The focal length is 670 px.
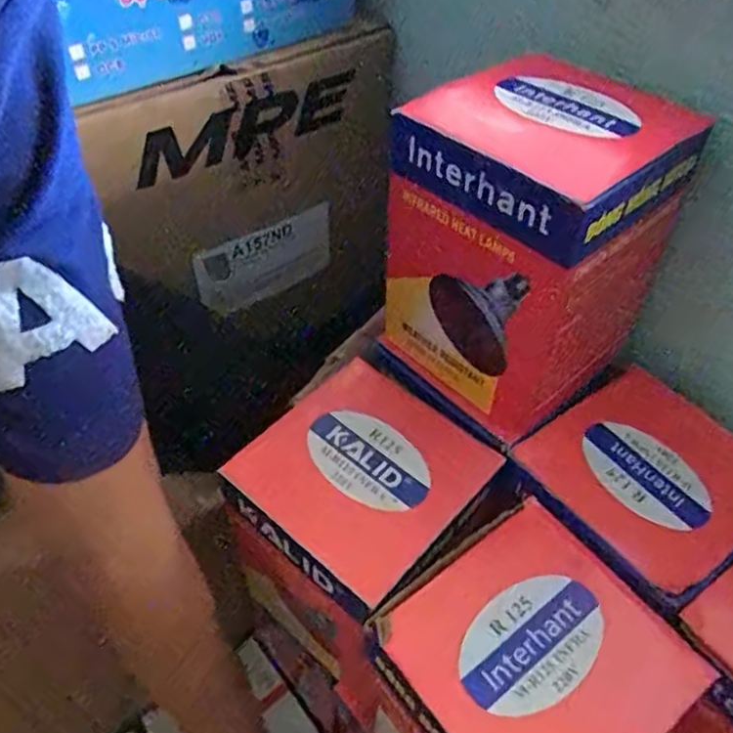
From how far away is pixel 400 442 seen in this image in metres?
0.40

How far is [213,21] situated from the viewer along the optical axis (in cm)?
46.0

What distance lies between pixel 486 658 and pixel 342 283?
36.2cm

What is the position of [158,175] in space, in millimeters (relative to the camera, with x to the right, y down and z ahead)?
(-147, -136, 476)

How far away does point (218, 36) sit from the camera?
466 mm

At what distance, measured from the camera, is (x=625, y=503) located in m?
0.38

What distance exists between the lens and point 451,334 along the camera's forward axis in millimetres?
398

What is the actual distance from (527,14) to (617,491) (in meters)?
0.31

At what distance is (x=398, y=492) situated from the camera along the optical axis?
38.0 centimetres

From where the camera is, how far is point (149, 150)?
1.517 ft

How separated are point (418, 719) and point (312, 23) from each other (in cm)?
46.5

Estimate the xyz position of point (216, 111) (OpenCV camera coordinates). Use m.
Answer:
(-0.108, -0.183, 0.481)

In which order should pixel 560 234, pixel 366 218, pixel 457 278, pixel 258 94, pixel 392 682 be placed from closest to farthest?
1. pixel 560 234
2. pixel 392 682
3. pixel 457 278
4. pixel 258 94
5. pixel 366 218

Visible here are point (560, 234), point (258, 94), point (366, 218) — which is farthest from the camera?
point (366, 218)

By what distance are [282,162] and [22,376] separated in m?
0.32

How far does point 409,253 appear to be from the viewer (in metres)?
0.39

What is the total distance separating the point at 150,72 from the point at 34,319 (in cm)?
25.3

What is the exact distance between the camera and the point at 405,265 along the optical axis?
0.40 m

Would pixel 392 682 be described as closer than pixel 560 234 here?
No

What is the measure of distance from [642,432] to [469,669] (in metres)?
0.18

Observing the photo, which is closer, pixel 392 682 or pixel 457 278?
pixel 392 682

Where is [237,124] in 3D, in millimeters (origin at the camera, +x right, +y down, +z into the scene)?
(-96, -179, 495)

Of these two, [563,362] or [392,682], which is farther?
[563,362]
